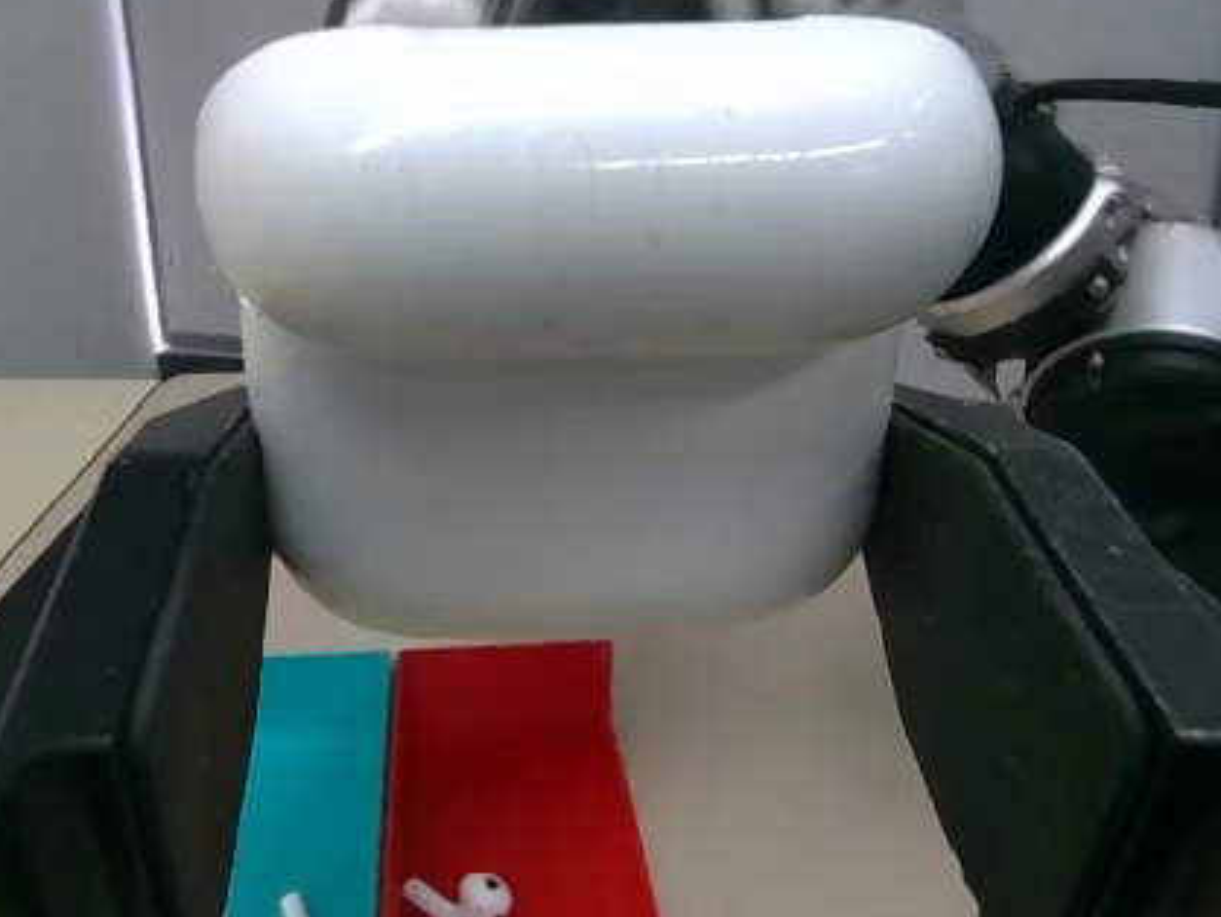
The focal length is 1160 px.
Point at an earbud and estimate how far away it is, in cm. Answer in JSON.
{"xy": [486, 898], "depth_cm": 27.9}
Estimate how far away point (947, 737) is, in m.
0.080
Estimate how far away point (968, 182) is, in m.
0.073
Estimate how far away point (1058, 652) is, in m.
0.064
